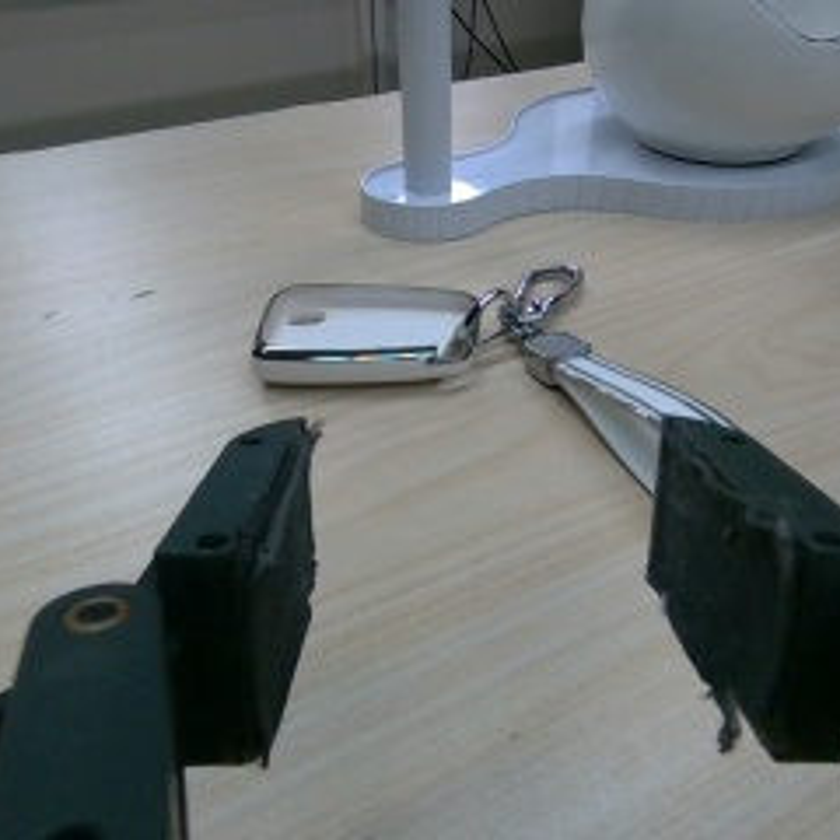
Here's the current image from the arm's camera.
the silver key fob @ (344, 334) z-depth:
23cm
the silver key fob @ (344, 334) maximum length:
7cm
